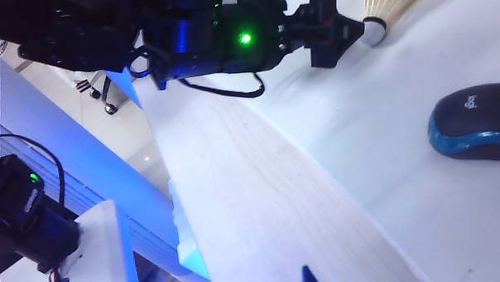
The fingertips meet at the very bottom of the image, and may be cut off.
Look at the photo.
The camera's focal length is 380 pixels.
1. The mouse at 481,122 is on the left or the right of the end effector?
right
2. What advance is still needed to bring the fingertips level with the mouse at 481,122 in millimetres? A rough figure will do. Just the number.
157
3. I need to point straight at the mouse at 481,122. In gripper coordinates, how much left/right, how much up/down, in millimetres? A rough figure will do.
right 147 and down 49
